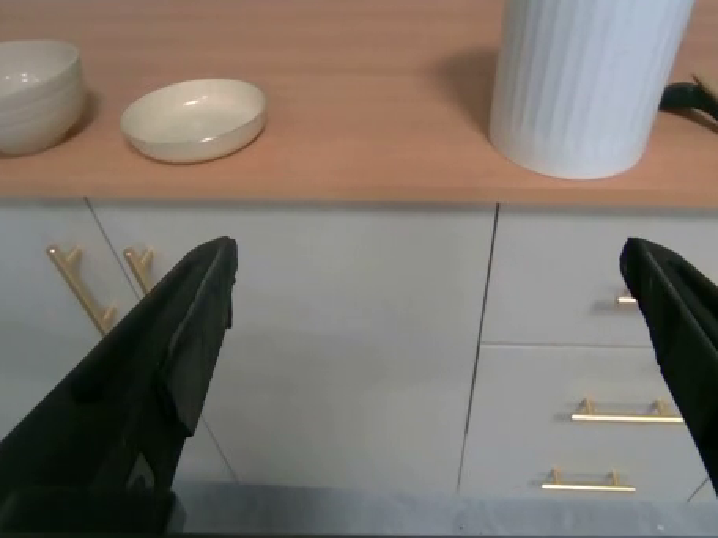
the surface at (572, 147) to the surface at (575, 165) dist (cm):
1.8
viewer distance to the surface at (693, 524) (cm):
89.0
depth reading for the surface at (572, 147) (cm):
40.5
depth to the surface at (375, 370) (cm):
66.5
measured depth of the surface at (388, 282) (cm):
54.5
